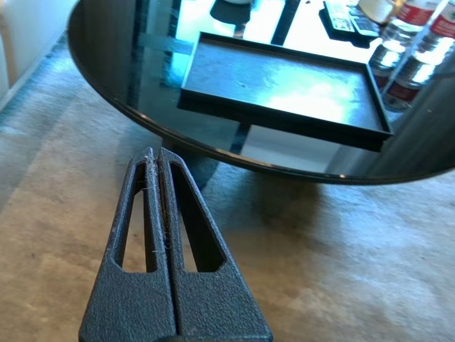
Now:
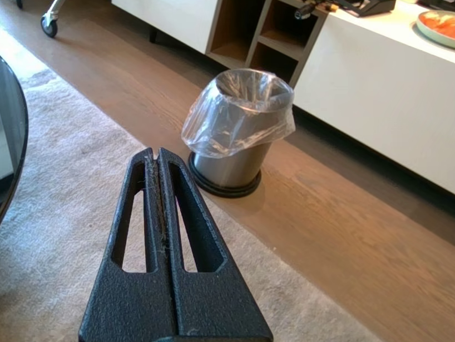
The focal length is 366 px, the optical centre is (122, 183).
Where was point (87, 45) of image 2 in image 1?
hidden
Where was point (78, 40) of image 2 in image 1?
hidden
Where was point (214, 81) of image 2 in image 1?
hidden
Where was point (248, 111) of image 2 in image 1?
hidden
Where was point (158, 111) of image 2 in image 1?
hidden
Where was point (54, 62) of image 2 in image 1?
hidden
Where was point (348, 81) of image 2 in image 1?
hidden
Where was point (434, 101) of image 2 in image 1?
out of view
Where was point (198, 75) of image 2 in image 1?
hidden
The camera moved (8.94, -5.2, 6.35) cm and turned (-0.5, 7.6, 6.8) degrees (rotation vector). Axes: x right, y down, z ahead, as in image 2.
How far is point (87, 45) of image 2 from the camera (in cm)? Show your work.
Match in image 1: hidden, so can't triangulate
Depth ≈ 163.8 cm
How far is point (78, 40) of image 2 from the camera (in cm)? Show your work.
Match in image 1: hidden, so can't triangulate
Depth ≈ 167.3 cm
